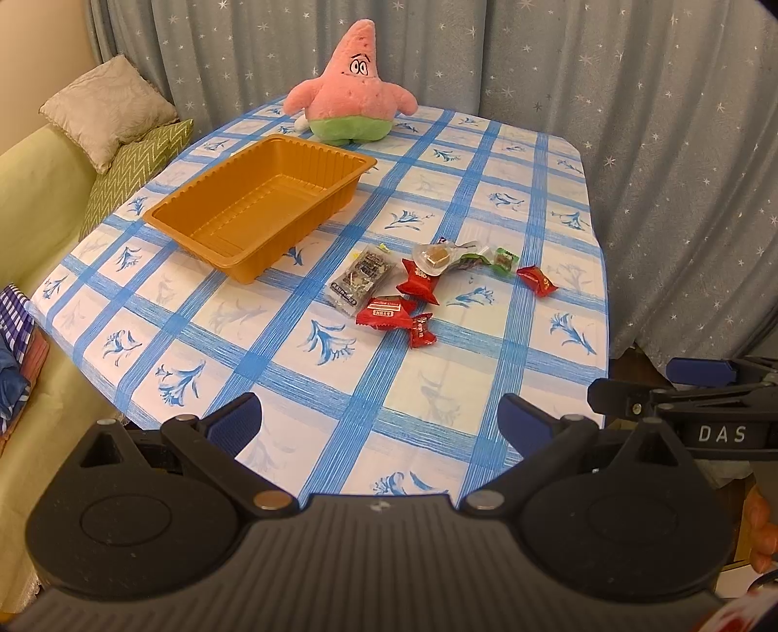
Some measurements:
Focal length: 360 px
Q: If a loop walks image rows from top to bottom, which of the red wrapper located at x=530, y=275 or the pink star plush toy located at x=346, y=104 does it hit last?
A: The red wrapper.
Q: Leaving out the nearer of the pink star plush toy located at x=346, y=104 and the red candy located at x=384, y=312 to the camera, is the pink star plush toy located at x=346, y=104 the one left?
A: Yes.
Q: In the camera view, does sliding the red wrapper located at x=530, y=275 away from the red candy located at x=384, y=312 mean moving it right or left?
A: Right.
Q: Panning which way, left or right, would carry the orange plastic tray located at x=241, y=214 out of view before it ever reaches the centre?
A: Right.
